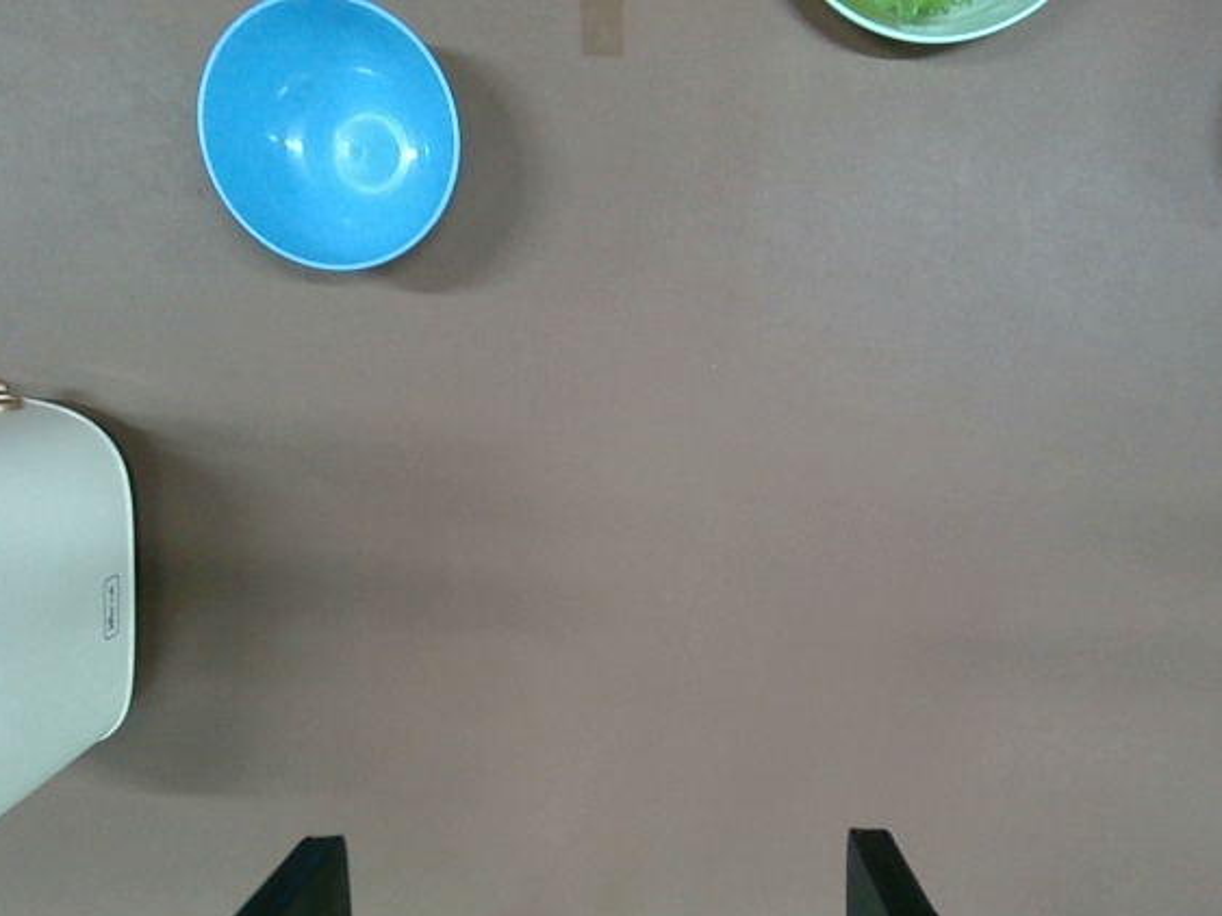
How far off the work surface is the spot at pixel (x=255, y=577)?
It's 0.000 m up.

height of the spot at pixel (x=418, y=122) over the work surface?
It's 0.019 m up.

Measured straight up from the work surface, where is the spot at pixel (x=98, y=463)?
It's 0.033 m up.

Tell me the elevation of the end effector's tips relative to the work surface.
The tips are 0.391 m up.

